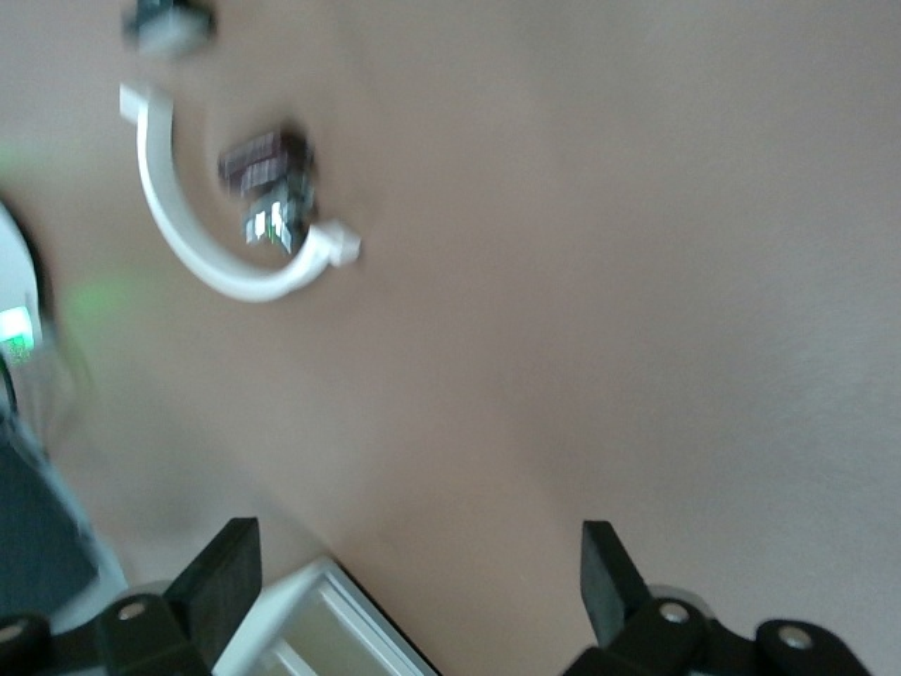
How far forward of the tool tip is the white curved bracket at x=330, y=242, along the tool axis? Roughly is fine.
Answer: 20 cm.
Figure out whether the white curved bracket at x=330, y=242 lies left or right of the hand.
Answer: Left.
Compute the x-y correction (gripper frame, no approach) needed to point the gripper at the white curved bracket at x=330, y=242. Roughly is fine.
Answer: 7 cm left / 11 cm up.
